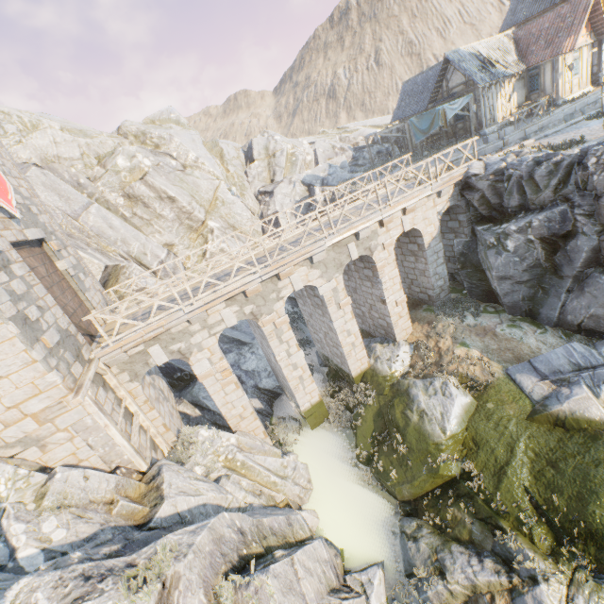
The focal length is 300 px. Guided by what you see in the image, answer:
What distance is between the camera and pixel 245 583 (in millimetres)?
5824

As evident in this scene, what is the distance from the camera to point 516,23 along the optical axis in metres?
26.8

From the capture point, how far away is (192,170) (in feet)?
88.9

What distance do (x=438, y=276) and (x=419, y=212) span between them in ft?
11.9

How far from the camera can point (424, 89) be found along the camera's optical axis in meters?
27.8

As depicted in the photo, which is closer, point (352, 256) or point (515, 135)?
point (352, 256)

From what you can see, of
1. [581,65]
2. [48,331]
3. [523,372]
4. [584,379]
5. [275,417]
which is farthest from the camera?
[581,65]

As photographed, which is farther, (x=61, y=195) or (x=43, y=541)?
(x=61, y=195)

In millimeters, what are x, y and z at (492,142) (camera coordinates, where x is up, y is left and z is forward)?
(9915, -11787, 18719)

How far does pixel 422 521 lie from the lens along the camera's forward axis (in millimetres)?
9750

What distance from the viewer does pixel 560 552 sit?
782 centimetres

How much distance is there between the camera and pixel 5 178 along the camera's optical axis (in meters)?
10.7

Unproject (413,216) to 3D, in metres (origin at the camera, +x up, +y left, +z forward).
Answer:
(4.03, -5.27, 14.23)

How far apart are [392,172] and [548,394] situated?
19.1 metres

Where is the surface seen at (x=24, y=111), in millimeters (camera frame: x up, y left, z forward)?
(13440, 19643, 21344)

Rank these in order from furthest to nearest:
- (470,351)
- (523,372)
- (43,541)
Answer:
(470,351), (523,372), (43,541)

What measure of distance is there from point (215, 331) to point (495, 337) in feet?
39.8

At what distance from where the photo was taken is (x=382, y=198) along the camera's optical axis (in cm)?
1570

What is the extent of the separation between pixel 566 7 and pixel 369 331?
27565 millimetres

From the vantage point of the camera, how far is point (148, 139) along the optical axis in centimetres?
2755

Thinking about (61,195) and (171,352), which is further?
(61,195)

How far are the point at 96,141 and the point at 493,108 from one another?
102 ft

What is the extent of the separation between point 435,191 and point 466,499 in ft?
40.3
